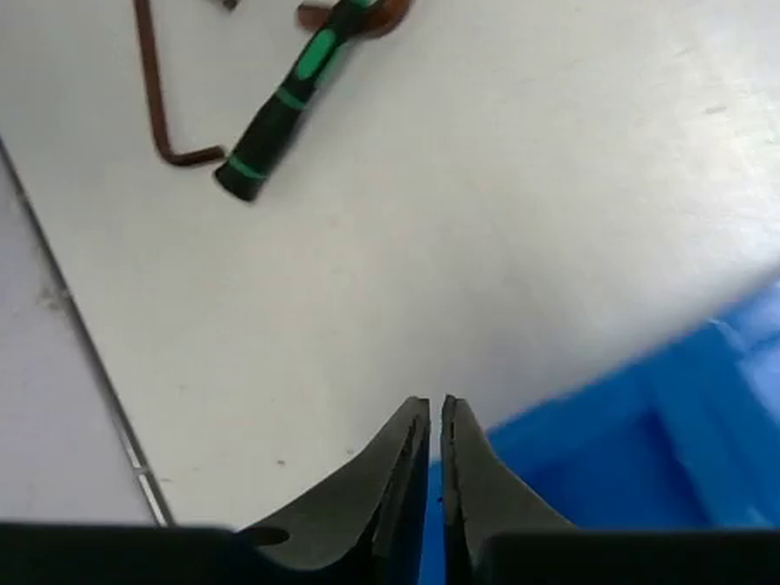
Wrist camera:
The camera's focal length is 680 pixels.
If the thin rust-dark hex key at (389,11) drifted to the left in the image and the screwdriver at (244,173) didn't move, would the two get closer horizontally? yes
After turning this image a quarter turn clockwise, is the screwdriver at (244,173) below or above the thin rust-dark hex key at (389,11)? above
